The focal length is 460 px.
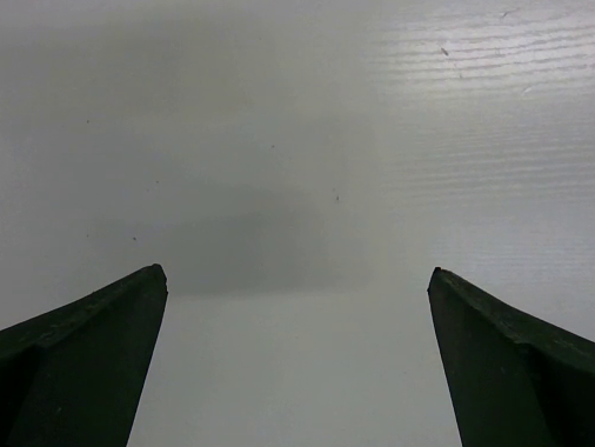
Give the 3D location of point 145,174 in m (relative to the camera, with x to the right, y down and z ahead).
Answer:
(-0.084, -0.027, 0.259)

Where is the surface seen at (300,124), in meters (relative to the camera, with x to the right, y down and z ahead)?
(0.002, -0.053, 0.244)

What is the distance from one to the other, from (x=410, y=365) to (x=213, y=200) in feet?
0.523

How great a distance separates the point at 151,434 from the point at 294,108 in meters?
0.241

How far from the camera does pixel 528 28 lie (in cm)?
22.1

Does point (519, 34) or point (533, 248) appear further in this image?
point (533, 248)

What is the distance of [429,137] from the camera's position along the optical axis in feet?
0.793

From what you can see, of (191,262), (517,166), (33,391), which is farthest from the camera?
(191,262)

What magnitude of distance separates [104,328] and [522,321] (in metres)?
0.094

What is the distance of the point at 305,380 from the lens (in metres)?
0.298

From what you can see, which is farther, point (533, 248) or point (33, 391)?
point (533, 248)

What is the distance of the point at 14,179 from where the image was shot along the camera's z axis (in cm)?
26.5

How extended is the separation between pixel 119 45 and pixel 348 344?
0.213 m

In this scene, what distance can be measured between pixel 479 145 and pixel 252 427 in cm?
23.2

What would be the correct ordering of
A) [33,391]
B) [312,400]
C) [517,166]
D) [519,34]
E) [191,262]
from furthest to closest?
1. [312,400]
2. [191,262]
3. [517,166]
4. [519,34]
5. [33,391]

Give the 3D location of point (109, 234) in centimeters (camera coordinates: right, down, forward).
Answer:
(-10.9, 0.6, 27.3)

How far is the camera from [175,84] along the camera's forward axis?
0.242 meters

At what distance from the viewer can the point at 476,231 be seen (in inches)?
10.12

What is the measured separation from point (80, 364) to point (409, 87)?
0.647 feet

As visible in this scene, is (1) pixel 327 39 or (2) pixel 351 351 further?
(2) pixel 351 351

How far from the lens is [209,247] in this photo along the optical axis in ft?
0.889

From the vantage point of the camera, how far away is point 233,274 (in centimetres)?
27.6

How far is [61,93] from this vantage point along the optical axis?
0.247 m
